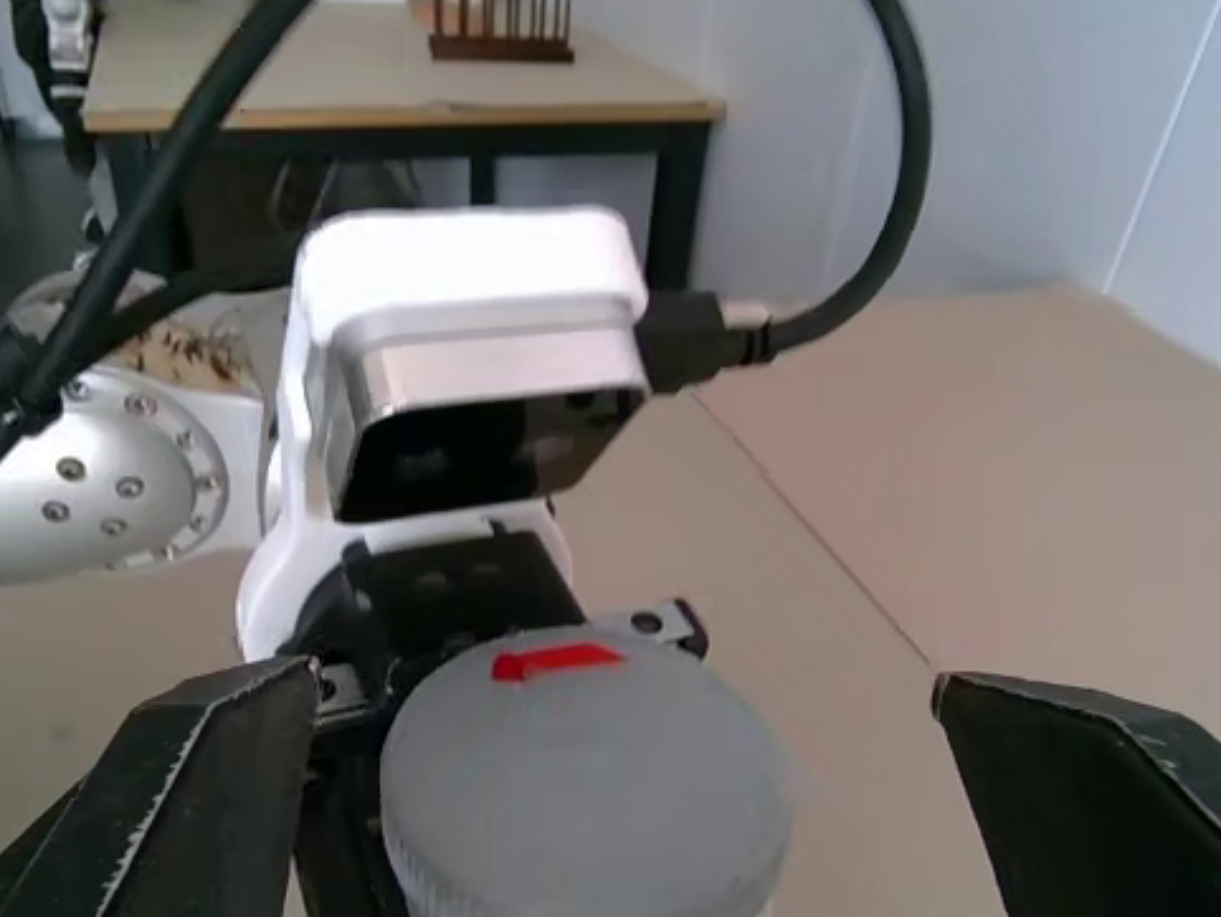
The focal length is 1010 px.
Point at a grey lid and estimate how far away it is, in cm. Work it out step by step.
Position in the image: (591, 816)
Edge pixels: (383, 804), (789, 804)
Apparent size = 789 - 383 = 406 px
Real size ≈ 4.5 cm
Distance from the camera = focal length · real size / apparent size = 1010 · 4.5 / 406 = 11.2 cm
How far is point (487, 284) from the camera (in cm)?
12.0
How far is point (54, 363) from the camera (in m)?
0.153
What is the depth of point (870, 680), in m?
0.433
